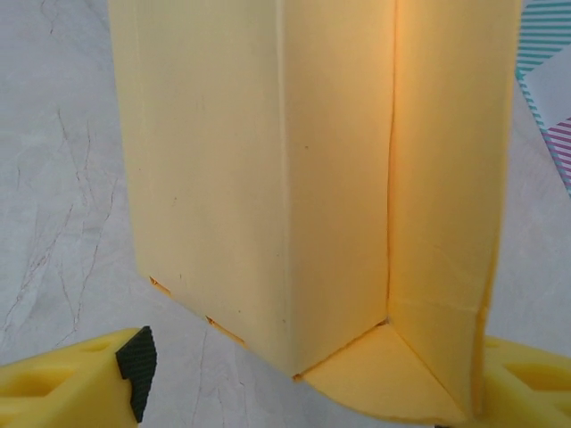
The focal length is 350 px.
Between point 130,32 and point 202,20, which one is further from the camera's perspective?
point 130,32

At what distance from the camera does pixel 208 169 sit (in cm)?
9.3

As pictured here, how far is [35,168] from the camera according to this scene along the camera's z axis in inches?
9.33

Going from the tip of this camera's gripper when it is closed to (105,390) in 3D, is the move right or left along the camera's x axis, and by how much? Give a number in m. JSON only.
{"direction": "left", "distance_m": 0.037}

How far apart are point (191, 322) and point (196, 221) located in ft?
0.520

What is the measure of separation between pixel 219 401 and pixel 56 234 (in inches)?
6.05

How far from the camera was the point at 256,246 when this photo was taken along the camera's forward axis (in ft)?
0.273

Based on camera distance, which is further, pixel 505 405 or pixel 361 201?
pixel 361 201

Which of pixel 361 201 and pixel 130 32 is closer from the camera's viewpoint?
pixel 361 201

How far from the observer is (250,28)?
0.073 metres

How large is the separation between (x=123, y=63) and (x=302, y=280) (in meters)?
0.105

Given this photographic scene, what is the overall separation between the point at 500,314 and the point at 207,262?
13.45 inches

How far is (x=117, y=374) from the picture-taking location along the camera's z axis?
75 mm

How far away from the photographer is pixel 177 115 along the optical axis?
0.336 feet

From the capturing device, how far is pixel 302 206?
0.250ft

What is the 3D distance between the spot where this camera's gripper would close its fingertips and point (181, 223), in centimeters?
5.0

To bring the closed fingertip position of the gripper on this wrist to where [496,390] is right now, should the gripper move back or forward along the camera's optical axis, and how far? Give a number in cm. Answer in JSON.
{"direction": "back", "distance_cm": 3.0}

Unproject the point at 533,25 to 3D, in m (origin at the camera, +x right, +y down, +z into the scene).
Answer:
(0.353, -0.266, 0.486)

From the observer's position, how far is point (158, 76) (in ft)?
0.352

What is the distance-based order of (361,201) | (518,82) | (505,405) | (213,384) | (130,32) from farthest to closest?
(518,82), (213,384), (130,32), (361,201), (505,405)

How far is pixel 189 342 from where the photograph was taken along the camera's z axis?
235mm

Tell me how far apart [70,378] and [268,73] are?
7.1 cm

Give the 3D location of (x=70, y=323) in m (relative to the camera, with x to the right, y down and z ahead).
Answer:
(-0.131, 0.067, 0.216)

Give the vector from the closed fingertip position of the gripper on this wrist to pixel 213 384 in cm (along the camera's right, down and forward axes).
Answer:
(-4.7, 7.8, 13.9)

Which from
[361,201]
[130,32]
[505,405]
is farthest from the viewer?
[130,32]

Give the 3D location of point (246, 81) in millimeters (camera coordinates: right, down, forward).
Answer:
(-8, -29, 77)

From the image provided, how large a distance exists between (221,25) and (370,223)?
2.27 inches
